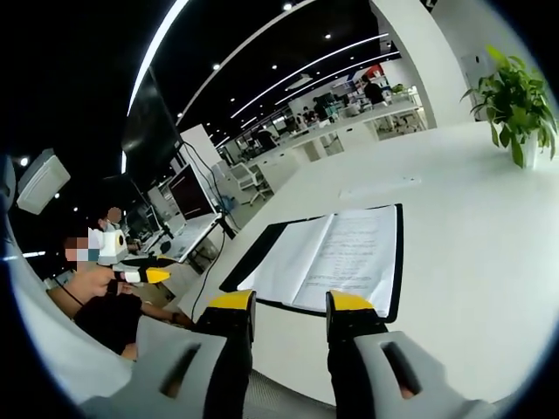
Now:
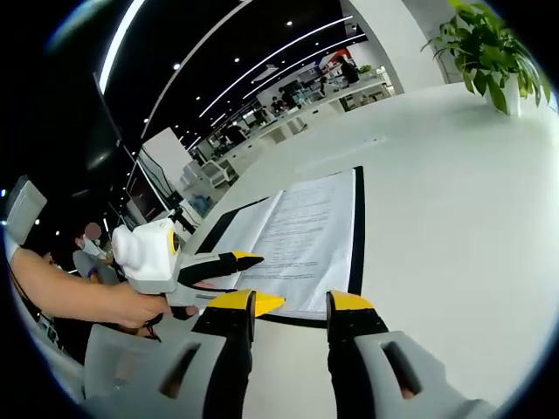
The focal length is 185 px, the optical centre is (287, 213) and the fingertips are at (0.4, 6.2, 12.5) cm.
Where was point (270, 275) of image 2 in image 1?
[333, 284]
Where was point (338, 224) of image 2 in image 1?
[385, 251]
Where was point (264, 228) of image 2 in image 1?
[321, 246]
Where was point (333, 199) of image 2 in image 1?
[380, 230]
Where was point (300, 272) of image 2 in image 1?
[357, 284]
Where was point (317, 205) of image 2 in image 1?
[367, 233]
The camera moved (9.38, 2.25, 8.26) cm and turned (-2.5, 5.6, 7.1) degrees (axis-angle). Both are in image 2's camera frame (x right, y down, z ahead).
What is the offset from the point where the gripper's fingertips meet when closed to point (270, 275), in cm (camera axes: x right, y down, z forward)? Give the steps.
Same point in image 1: (333, 284)
Lens distortion: too large to triangulate
Depth ≈ 25.3 cm
Right of the camera ≈ -2.4 cm
Down from the camera ≈ 8.8 cm
Offset = (right, down, depth) - fingertips = (-2.4, 8.8, 25.3) - (0.4, 6.2, 12.5) = (-2.8, 2.6, 12.8) cm
Between the fingers? no
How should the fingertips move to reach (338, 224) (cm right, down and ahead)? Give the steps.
Same point in image 1: (385, 251)
Lens distortion: too large to triangulate
Depth ≈ 26.0 cm
Right of the camera ≈ 7.4 cm
Down from the camera ≈ 1.6 cm
Offset = (right, down, depth) - fingertips = (7.4, 1.6, 26.0) - (0.4, 6.2, 12.5) = (7.0, -4.6, 13.5) cm
Between the fingers? no
